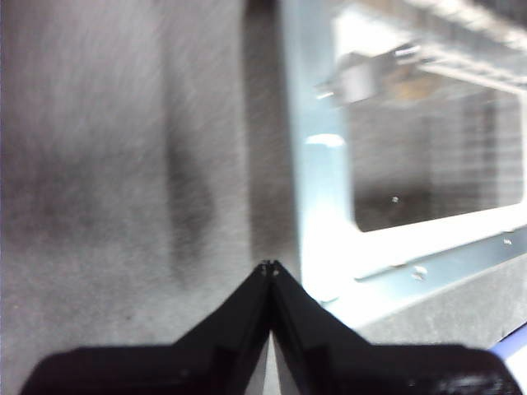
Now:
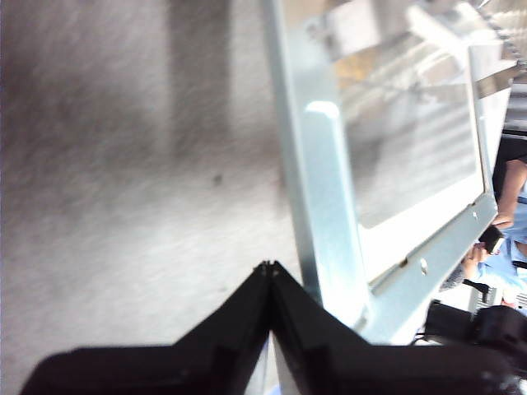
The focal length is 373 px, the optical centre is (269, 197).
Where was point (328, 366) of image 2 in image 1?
on the gripper
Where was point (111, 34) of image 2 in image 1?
[229, 100]
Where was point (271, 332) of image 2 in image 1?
on the gripper
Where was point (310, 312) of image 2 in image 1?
on the gripper
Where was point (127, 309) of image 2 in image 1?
hidden
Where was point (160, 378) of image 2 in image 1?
on the gripper
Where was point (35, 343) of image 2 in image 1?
[176, 324]
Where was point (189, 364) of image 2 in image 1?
on the gripper
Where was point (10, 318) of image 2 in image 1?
[161, 301]
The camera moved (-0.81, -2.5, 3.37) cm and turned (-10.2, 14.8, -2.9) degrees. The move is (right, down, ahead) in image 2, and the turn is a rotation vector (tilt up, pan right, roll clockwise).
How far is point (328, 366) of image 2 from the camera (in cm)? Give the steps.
In image 1: it moves with the camera, so can't triangulate
Depth by eye: about 5.3 cm
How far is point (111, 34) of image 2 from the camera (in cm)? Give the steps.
In image 1: (229, 100)
Lens distortion: small
With the camera's turn undone = (229, 100) rotated by (10.2, -14.8, 2.9) degrees = (127, 10)
Parallax in y = 10 - 34 = -24 px
Pixels from centre = 10 - 197 = -187 px
Depth = (focal length * move down - pixels from centre * move ahead) / parallax = (373 * (-2.5) - (-187) * 3.37) / (-24) = (-932.5 - (-630.19)) / (-24) = -302.31 / (-24) = 12.6 cm
